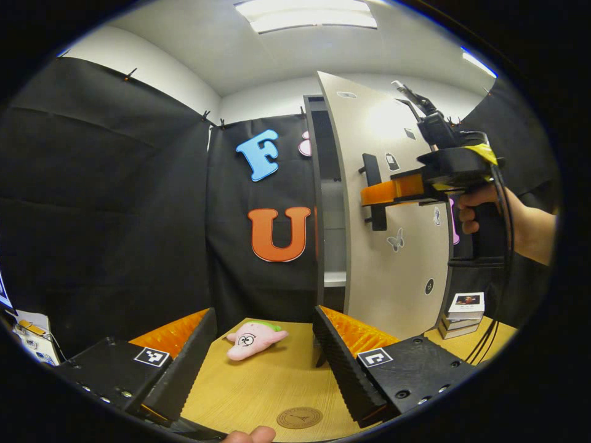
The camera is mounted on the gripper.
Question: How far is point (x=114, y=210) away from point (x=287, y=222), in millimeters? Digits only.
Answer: 802

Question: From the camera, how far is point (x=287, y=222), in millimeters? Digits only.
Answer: 952

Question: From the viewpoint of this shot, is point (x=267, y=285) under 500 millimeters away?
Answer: No.

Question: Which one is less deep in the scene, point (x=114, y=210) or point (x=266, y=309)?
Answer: point (x=114, y=210)

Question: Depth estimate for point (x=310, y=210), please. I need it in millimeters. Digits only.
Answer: 954

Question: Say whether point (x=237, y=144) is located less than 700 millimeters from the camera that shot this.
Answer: No.

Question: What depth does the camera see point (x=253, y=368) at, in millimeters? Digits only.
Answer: 436

